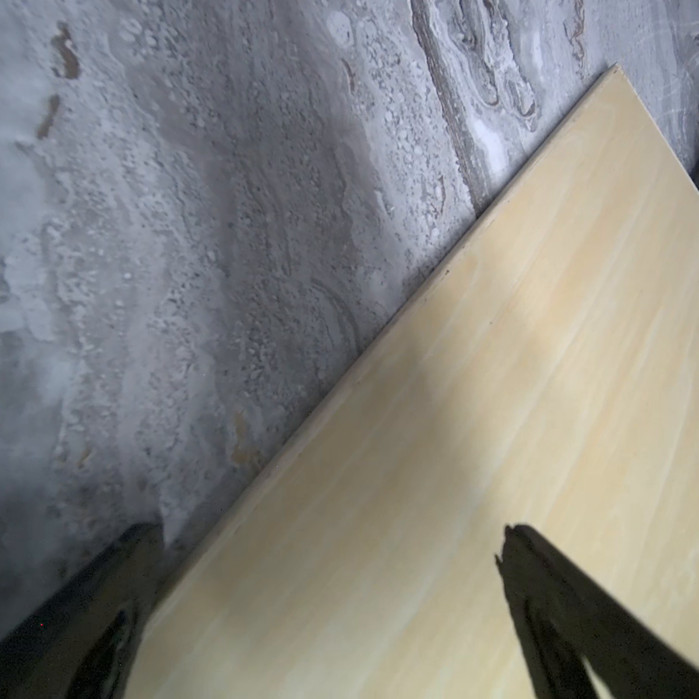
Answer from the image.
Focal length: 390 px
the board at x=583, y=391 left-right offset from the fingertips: 4.0 inches right.
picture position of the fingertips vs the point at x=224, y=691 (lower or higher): Higher.
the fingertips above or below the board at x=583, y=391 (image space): Below.
